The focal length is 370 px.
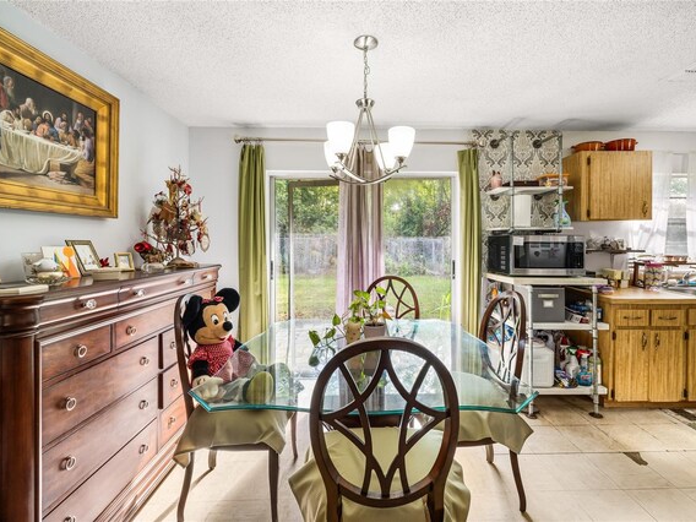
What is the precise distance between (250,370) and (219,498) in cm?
76

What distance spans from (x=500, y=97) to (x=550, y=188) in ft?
2.90

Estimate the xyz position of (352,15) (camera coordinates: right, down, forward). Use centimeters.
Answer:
(2, -120, 179)

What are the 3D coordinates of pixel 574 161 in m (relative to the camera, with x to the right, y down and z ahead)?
(2.07, -0.91, 3.26)

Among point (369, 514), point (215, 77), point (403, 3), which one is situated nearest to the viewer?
point (369, 514)

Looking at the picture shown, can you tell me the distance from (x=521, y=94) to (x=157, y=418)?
3.23 metres

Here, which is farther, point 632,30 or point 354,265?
point 354,265

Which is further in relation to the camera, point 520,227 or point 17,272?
point 520,227

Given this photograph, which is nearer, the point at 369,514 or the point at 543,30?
the point at 369,514

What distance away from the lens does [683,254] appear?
338 centimetres

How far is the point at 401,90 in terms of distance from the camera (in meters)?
2.61

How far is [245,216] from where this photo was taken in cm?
346

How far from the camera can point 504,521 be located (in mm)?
1723

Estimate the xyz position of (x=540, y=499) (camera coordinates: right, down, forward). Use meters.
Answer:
(1.01, 1.25, 1.87)

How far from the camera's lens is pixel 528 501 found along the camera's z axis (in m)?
1.86

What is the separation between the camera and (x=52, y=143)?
2000 mm

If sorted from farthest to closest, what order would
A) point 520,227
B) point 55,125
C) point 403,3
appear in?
1. point 520,227
2. point 55,125
3. point 403,3

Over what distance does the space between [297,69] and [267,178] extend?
1421mm

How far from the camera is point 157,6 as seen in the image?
178 cm

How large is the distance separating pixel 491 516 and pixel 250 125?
11.3ft

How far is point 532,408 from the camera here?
112 inches

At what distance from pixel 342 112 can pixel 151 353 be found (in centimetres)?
226

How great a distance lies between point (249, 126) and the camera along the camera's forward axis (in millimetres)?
3494
